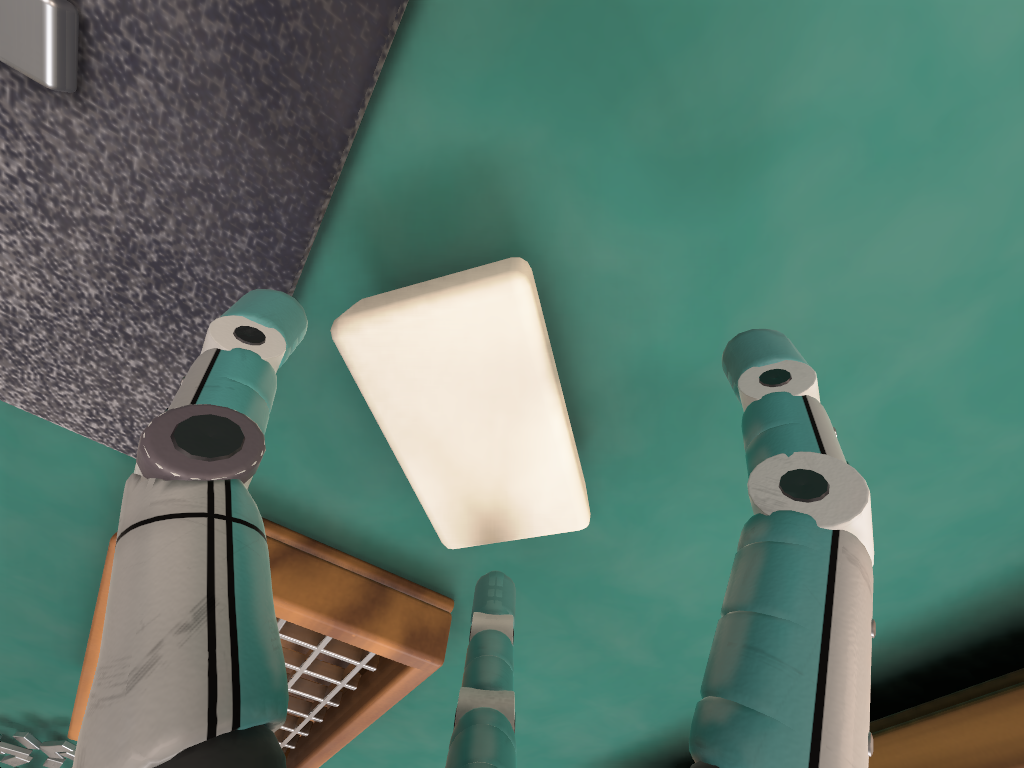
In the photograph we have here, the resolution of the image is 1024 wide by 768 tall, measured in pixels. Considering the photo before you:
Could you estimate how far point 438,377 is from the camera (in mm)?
116

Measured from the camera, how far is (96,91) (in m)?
0.11

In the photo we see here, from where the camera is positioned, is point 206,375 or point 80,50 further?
point 80,50

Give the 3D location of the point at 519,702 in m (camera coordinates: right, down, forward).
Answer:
(0.006, 0.237, 0.293)

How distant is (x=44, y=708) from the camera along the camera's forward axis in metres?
0.34

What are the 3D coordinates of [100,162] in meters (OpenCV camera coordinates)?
(-0.123, -0.066, 0.118)

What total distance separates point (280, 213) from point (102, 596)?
0.663 feet

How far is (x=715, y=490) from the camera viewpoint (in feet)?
0.59

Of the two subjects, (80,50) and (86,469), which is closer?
(80,50)

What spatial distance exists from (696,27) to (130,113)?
0.515 ft

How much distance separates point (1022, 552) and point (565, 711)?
286mm

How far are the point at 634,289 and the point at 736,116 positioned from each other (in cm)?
5.4

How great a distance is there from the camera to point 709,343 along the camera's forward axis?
0.15 meters

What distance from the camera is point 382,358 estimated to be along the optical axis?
4.46 inches

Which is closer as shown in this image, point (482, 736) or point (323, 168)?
point (482, 736)

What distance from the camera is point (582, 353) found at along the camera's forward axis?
0.15m

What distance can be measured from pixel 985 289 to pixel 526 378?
0.16 metres

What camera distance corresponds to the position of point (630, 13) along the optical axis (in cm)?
10.2

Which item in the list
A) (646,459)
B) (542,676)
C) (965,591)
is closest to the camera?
(646,459)

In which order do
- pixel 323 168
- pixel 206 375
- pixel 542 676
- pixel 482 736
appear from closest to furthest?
pixel 206 375 < pixel 482 736 < pixel 323 168 < pixel 542 676

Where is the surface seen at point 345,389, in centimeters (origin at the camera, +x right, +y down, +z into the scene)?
(-6.9, 0.2, 16.3)

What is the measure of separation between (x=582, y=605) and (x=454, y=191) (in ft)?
0.74

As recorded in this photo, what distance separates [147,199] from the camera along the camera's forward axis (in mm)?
122
